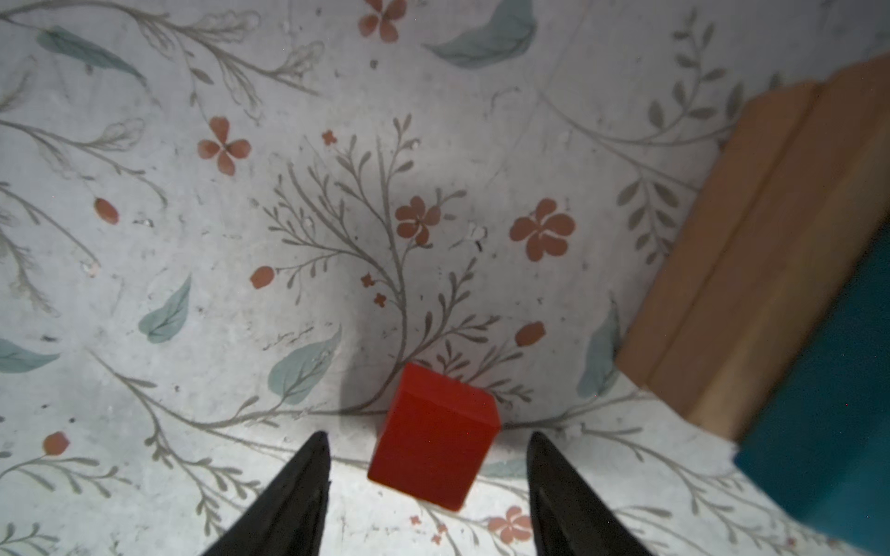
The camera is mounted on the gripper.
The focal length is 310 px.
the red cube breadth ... 2.9 cm
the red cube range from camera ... 8.6 cm
